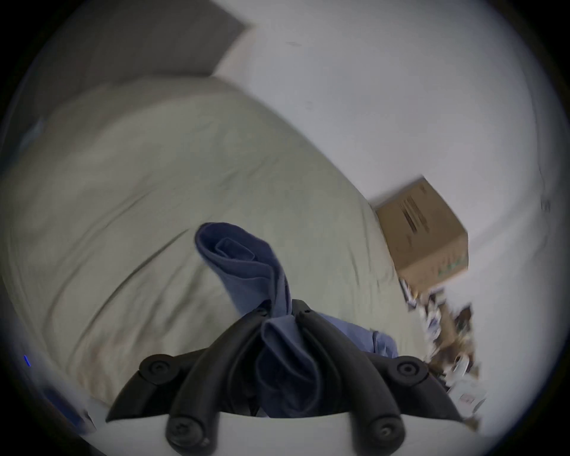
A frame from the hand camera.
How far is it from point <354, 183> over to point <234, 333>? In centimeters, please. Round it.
Just about 125 centimeters.
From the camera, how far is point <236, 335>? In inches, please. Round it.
Depth: 3 inches.
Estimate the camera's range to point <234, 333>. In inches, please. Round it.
That's 3 inches.
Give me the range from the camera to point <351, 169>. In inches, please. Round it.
Estimated at 42 inches.
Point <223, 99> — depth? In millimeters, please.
It's about 530 millimeters away.
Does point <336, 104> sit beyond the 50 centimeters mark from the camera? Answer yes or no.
Yes
